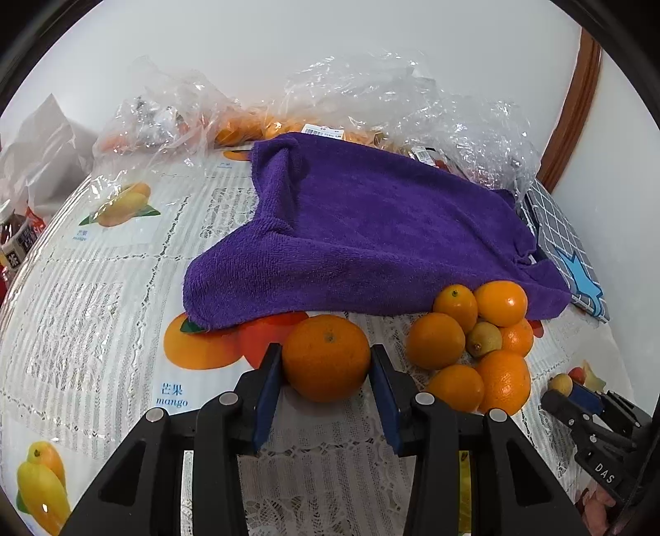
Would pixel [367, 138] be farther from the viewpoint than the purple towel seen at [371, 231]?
Yes
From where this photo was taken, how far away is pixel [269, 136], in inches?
12 in
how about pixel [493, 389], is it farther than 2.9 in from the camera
Yes
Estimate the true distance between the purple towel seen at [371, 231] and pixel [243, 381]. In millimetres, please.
164 mm
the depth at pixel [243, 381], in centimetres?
9 cm
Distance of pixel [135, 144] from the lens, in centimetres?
18 cm
